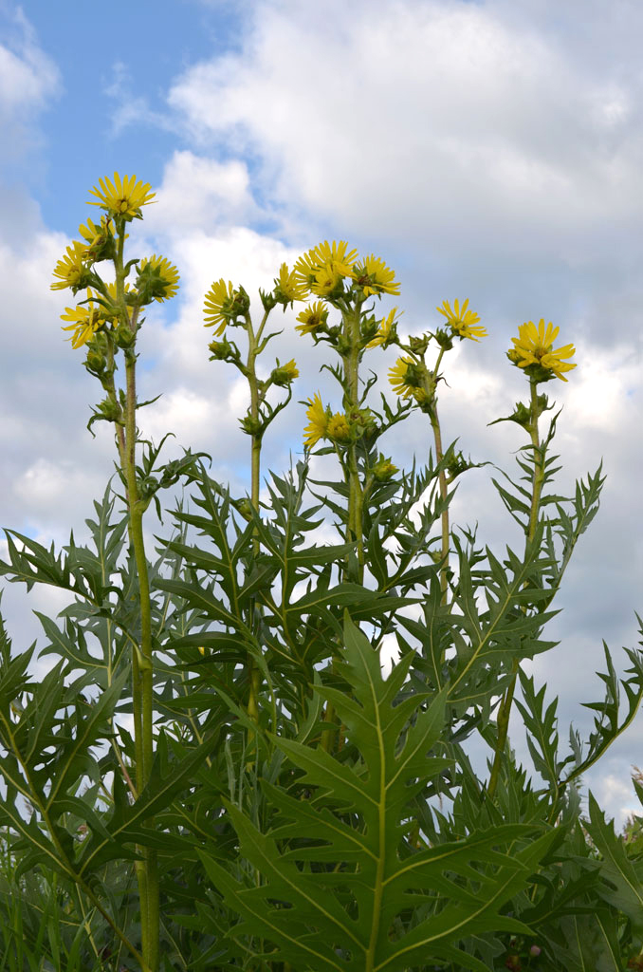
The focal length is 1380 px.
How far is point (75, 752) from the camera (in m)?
1.414
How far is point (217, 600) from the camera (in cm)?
151.3
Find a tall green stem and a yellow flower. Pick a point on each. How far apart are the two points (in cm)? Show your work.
Tall green stem: at (530, 535), depth ≈ 177.1 cm
Yellow flower: at (541, 350), depth ≈ 186.7 cm
Difference across the image ≈ 24.9 cm
Depth difference = 186.7 - 177.1 = 9.6 cm
Distance = √(difference across the image² + depth difference²) = √(24.9² + 9.6²) = 26.7 cm
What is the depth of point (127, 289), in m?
1.586
